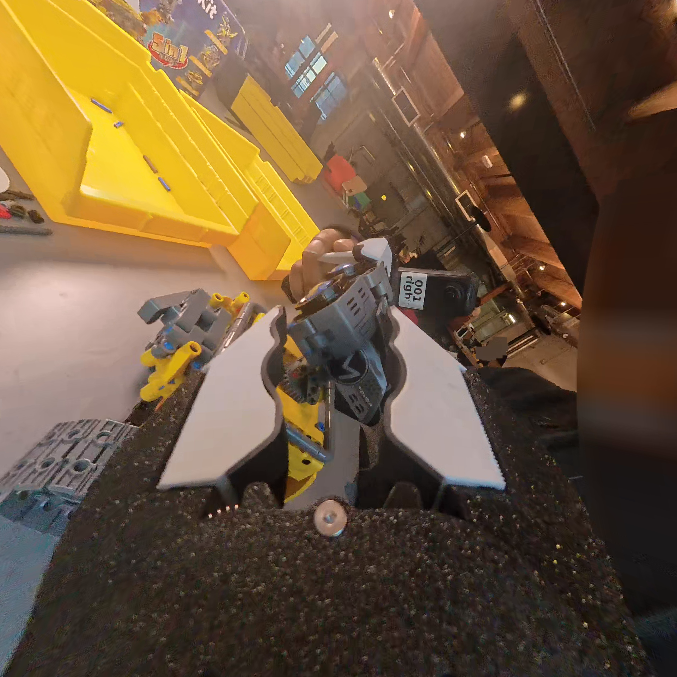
Pick the farther one: the spot at (x=226, y=389) or the spot at (x=541, y=421). Answer: spot at (x=541, y=421)
I'm trying to figure out if the spot at (x=374, y=465) or the spot at (x=514, y=444) is closer to the camera. Which? Answer: spot at (x=514, y=444)
What's the camera depth reading for the spot at (x=538, y=41)? (Unit: cm) Number only. Answer: 277.3
